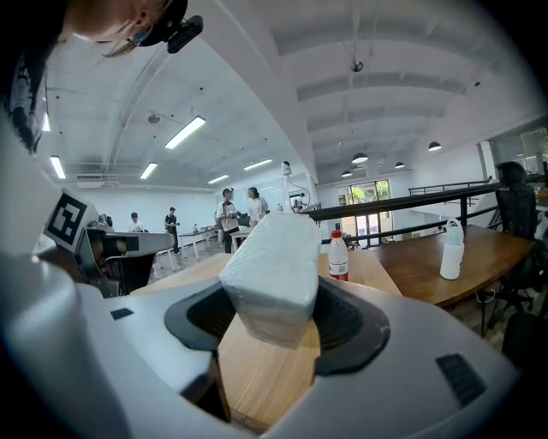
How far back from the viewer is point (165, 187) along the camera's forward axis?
14.602ft

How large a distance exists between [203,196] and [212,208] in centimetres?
81.0

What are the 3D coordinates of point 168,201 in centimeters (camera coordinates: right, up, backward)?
(-476.4, 62.1, -481.1)

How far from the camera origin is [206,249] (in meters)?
4.530

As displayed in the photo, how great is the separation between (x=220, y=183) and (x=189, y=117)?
4188 mm

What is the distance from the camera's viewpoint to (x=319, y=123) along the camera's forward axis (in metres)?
3.534

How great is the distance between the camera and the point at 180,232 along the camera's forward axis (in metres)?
5.068

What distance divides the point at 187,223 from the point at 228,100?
5.293 m

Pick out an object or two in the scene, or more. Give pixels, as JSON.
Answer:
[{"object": "pack", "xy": [271, 274]}]

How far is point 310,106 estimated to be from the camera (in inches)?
109.47

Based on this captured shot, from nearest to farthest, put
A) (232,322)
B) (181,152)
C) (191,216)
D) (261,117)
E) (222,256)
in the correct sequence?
(232,322)
(222,256)
(261,117)
(181,152)
(191,216)

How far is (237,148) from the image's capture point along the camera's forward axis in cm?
460.2

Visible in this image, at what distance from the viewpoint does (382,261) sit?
53.6 centimetres

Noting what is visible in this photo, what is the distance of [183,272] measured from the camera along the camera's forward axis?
2.478ft

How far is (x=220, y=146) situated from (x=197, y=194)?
312.4cm

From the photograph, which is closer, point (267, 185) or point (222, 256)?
point (222, 256)

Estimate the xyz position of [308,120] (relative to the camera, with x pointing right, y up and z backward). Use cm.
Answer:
(102.3, 290.8, -337.0)
